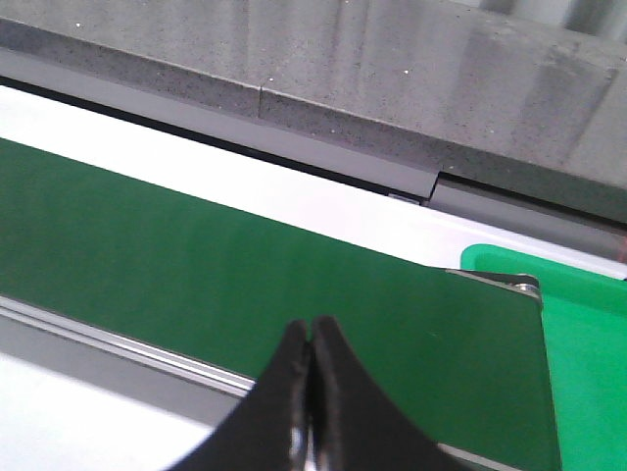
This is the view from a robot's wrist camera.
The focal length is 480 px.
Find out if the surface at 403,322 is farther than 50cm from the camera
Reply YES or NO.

NO

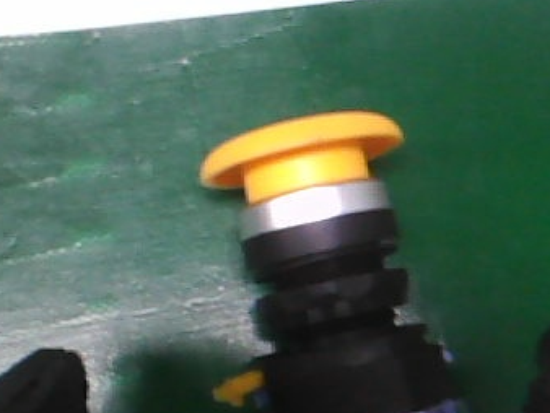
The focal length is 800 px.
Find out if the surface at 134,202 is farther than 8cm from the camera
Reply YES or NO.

YES

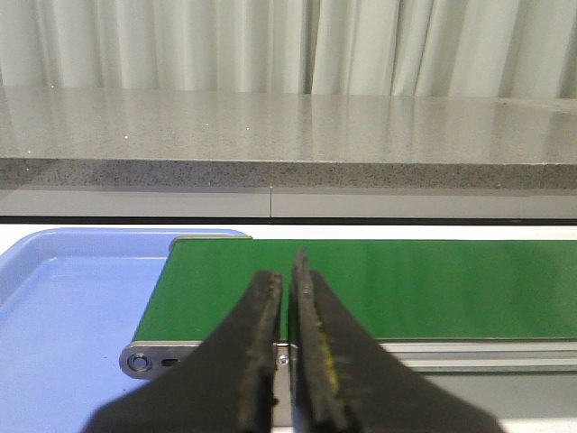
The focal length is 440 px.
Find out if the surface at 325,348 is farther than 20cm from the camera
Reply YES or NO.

NO

